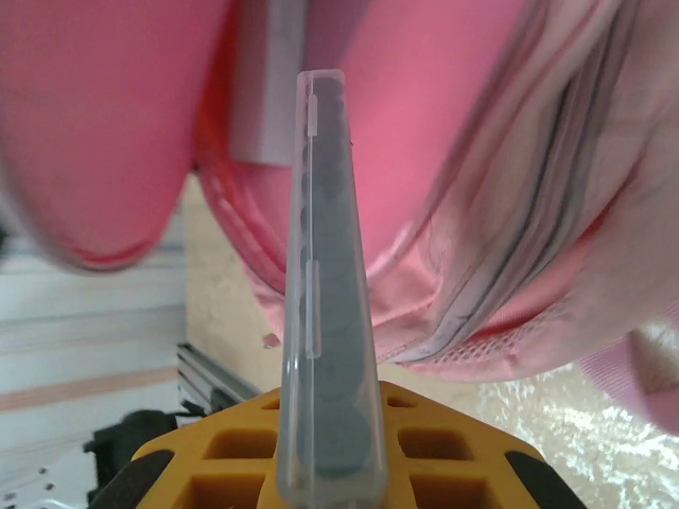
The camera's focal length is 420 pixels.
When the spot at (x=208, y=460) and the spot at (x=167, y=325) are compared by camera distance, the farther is the spot at (x=167, y=325).
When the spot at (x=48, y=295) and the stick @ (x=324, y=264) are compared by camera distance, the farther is the spot at (x=48, y=295).
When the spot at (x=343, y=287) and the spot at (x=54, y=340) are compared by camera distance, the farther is the spot at (x=54, y=340).
